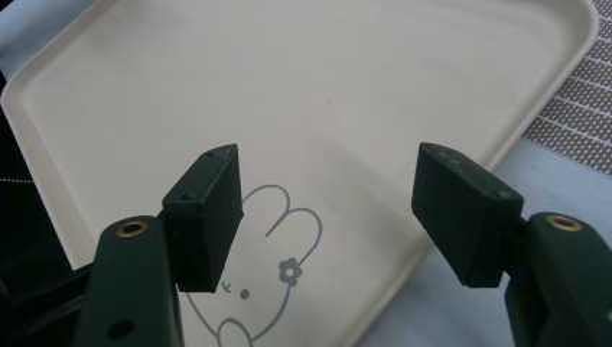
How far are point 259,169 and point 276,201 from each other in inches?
0.90

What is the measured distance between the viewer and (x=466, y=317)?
0.113m

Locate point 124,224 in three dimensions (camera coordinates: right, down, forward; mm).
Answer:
(-42, 12, 72)

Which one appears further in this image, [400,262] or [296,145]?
[296,145]

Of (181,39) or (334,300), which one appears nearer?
(334,300)

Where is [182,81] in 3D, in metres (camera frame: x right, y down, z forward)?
(-0.089, -0.066, 0.227)

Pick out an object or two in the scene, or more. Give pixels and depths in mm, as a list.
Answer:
- rabbit drawing [263, 275]: 142 mm

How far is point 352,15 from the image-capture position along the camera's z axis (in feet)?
0.660

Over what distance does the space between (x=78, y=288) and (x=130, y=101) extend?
0.672ft

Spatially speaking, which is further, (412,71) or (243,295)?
(412,71)

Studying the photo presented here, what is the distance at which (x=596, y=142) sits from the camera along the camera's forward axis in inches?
4.98

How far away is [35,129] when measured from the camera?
25.8 centimetres

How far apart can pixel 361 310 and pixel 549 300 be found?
0.248 feet

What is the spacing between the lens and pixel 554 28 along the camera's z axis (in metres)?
0.151

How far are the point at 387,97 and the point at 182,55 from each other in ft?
0.545

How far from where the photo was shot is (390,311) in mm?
122

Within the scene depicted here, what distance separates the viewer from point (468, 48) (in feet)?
0.533

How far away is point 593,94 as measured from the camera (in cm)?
13.5
